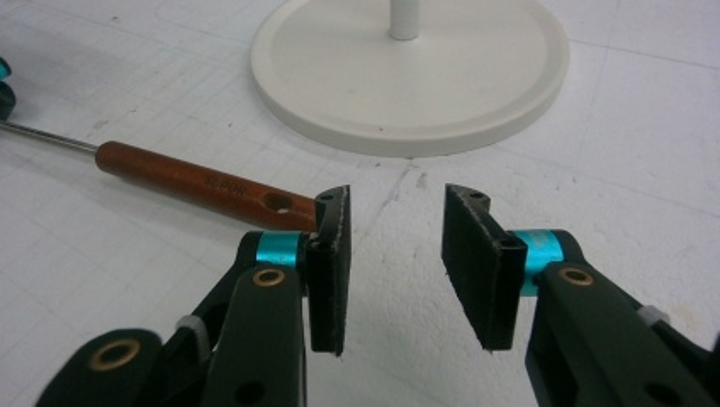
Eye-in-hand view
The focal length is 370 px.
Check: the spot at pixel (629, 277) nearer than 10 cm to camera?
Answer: no
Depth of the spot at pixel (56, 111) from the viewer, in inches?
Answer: 9.3 in
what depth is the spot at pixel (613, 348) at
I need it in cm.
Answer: 5.2 cm
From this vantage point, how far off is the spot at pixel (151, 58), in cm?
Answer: 26.9 cm
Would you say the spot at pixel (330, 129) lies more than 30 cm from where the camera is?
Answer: no
